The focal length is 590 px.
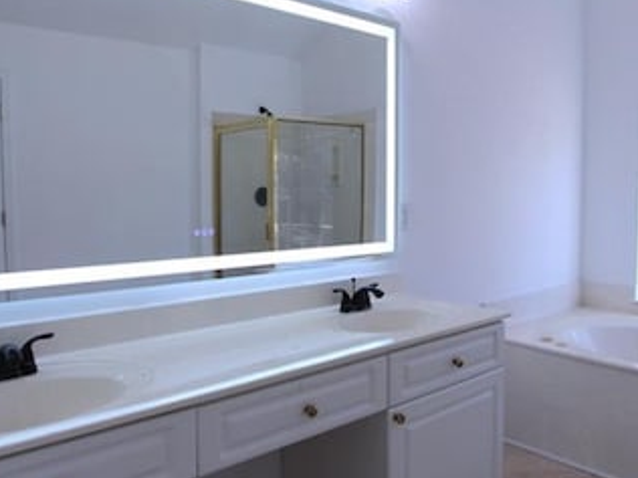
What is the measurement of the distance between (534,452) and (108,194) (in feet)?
7.26

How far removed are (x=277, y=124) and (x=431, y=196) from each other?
85 centimetres

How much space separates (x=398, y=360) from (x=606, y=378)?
50.6 inches

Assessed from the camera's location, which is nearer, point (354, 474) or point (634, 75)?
point (354, 474)

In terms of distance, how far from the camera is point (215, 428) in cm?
136

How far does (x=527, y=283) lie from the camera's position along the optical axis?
3.20 m

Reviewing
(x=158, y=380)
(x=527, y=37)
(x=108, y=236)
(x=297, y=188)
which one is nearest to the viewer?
(x=158, y=380)

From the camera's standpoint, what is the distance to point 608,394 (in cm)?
249

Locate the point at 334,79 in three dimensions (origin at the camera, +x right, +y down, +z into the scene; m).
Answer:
(0.07, -0.62, 2.27)

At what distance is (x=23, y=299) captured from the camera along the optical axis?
1.65 meters

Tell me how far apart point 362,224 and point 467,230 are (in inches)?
25.9

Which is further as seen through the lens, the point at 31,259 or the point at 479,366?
the point at 479,366

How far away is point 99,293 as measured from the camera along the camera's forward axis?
1760 mm

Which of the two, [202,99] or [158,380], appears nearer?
[158,380]

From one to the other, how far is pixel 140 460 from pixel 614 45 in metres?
3.35

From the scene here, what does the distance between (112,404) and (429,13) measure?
2.07m

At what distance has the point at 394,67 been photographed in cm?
244

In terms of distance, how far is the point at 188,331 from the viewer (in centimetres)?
186

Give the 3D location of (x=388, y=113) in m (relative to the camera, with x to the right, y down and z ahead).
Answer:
(0.30, -0.53, 2.46)

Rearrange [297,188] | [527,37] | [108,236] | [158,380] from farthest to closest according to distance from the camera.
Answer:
[527,37] → [297,188] → [108,236] → [158,380]

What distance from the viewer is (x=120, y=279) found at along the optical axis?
1794mm

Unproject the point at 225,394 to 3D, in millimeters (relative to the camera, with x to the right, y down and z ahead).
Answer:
(-202, 343, 1364)

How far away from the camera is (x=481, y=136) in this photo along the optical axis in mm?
2837
